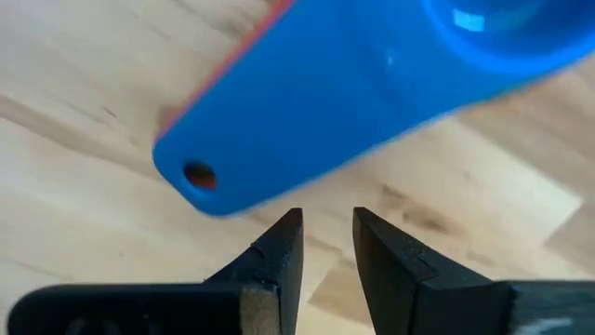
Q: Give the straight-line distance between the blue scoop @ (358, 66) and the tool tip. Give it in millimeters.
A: 61
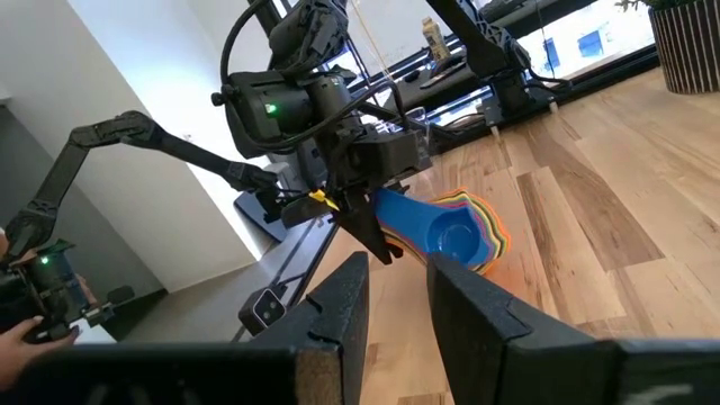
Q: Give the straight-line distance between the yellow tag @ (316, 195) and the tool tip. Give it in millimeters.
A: 234
